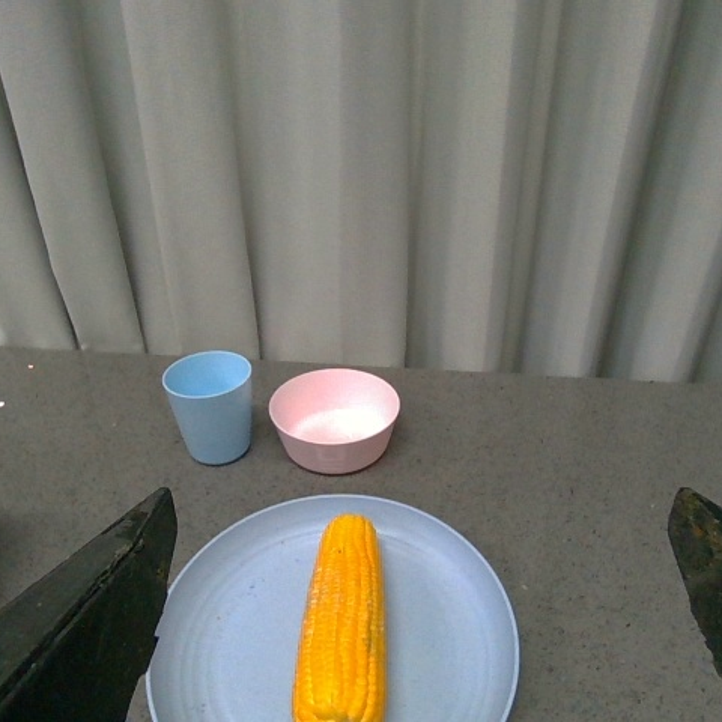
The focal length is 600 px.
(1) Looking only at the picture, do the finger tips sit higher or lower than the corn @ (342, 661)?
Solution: higher
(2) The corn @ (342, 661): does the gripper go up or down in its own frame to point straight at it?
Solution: down
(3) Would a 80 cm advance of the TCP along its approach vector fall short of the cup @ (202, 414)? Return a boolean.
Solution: false
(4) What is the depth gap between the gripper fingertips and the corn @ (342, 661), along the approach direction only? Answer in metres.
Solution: 0.126 m
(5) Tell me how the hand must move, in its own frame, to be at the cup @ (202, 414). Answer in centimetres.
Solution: left 14.5 cm, down 22.1 cm, forward 34.7 cm
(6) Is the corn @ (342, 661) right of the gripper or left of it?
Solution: left
